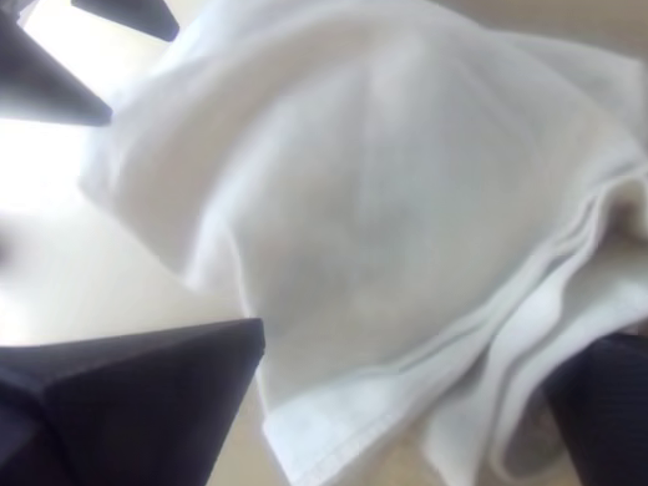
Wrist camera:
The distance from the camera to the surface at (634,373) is 5.6 centimetres.
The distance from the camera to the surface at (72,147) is 35.4 centimetres.
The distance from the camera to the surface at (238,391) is 9.8 centimetres.
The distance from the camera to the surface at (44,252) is 36.1 centimetres.
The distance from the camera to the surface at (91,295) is 31.6 centimetres.
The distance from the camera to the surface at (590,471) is 6.8 centimetres.
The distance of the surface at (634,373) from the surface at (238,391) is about 8.5 centimetres.
